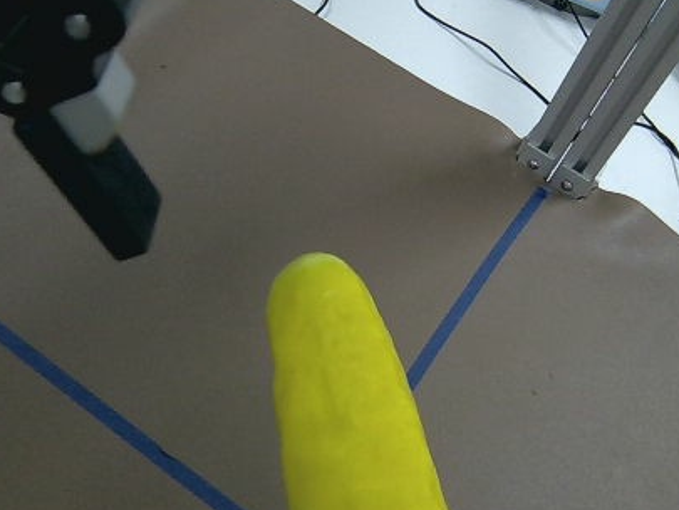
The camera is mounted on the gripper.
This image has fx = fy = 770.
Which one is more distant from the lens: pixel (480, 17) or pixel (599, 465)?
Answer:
pixel (480, 17)
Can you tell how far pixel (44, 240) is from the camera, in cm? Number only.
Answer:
51.8
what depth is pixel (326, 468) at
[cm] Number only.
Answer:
18.7
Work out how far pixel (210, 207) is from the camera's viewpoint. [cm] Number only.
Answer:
56.1
